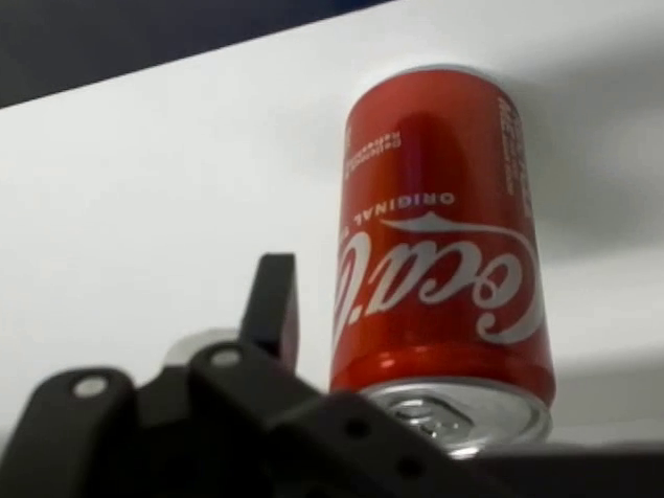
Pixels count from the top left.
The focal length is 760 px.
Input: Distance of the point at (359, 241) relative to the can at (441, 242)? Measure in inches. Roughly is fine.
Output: About 1 in apart.
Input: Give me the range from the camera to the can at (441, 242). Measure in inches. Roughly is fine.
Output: About 7 in from the camera.
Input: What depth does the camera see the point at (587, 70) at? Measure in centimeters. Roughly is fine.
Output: Roughly 22 cm from the viewpoint.
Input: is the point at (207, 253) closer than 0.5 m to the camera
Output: yes
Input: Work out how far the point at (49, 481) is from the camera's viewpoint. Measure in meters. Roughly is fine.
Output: The point at (49, 481) sits about 0.09 m away.
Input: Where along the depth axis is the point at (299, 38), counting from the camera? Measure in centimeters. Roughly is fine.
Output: The depth is 22 cm.
